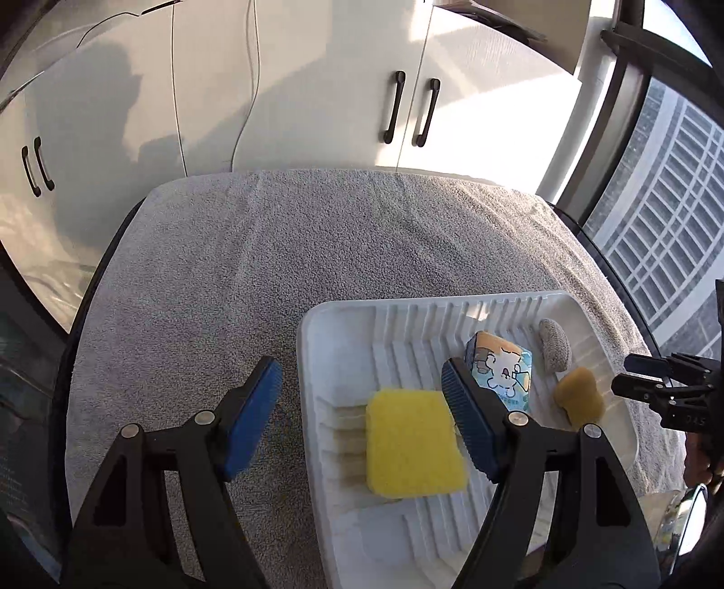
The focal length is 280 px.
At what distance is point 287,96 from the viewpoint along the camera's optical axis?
13.28 inches

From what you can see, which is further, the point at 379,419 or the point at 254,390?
the point at 379,419

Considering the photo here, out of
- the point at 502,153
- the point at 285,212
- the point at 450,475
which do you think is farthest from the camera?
the point at 502,153

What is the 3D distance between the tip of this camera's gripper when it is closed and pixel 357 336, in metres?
0.065

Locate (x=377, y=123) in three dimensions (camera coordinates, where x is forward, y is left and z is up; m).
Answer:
(0.401, -0.029, 0.272)

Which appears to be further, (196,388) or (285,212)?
(285,212)

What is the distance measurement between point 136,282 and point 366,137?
1.298 feet

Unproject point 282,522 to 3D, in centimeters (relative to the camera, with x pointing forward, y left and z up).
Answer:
(11.5, 4.5, -13.4)

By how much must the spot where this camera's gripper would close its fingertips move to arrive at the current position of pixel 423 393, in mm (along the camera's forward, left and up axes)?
(25, -38, -27)

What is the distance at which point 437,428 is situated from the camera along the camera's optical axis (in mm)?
142

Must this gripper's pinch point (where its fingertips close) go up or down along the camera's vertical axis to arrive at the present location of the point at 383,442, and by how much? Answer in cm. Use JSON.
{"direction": "down", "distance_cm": 4.8}

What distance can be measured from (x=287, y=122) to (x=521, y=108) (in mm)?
440

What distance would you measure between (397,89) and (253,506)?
1.647ft

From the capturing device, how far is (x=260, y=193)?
31.3 cm

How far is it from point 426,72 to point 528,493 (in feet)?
1.622

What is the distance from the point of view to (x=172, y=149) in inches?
13.57

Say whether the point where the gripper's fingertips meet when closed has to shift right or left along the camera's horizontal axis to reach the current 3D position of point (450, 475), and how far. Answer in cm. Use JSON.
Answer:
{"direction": "right", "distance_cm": 5.1}

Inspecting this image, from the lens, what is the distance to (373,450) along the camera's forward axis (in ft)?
0.434

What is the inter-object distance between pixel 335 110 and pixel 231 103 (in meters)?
0.165

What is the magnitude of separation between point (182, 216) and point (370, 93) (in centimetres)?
32.4

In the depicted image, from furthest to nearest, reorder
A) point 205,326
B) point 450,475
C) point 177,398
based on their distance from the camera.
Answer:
point 205,326
point 177,398
point 450,475

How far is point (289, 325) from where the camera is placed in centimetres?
20.3

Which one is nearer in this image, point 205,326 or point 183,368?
point 183,368

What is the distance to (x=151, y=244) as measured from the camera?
0.776ft

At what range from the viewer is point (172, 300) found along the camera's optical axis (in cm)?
19.9

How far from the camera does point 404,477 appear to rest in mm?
123

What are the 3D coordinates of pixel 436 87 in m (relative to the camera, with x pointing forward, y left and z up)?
(0.350, -0.124, 0.324)
